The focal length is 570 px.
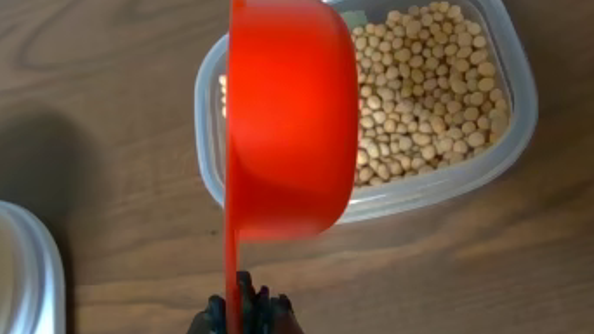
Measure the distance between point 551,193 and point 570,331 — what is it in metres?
0.067

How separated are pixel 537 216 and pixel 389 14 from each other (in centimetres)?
12.8

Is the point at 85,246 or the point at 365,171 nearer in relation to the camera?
the point at 365,171

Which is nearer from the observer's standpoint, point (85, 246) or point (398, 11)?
point (398, 11)

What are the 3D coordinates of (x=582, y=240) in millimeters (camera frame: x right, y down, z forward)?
(138, 36, 294)

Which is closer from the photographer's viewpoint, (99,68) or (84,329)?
(84,329)

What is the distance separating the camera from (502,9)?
0.269 m

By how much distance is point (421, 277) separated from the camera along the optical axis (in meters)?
0.309

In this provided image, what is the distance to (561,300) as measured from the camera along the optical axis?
0.945 ft

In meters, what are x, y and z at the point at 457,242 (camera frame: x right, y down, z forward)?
(0.083, 0.040, 0.310)

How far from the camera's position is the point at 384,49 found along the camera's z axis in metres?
0.300

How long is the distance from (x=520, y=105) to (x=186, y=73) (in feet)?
0.758

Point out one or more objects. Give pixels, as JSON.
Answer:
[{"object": "red scoop", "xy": [289, 117]}]

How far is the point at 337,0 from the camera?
295 mm

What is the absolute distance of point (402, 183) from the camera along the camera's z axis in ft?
0.839

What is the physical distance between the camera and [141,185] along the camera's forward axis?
0.379m

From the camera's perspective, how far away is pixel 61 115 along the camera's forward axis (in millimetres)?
423

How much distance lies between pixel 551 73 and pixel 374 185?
12.8 centimetres
